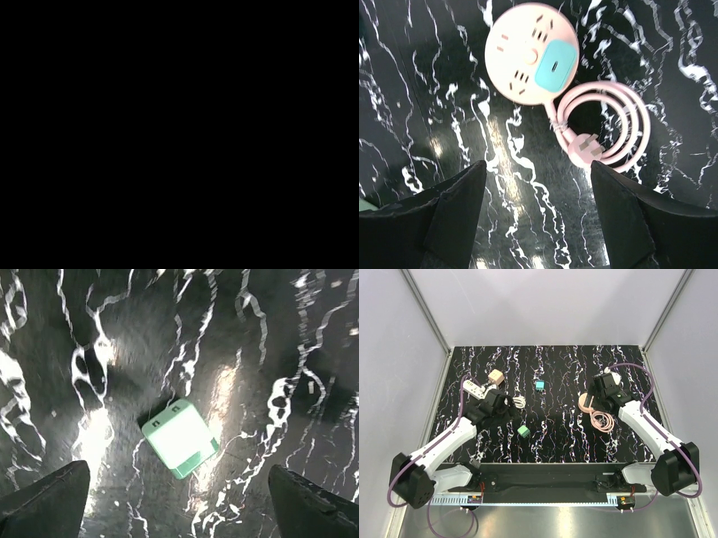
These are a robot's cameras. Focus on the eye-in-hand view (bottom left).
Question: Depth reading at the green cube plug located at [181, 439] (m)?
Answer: Depth: 0.246 m.

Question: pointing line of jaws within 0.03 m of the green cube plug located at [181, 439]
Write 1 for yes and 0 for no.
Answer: 0

